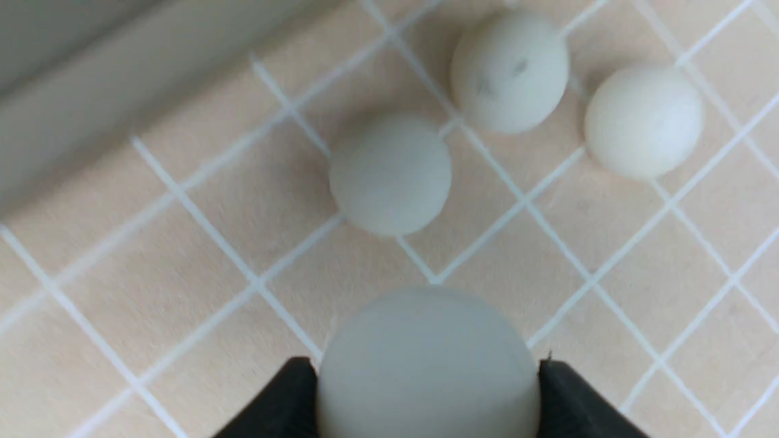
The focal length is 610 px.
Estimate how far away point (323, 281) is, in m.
0.21
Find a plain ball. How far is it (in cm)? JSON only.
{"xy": [429, 392], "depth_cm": 9.7}
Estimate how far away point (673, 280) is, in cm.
23.8
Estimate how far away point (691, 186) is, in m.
0.24
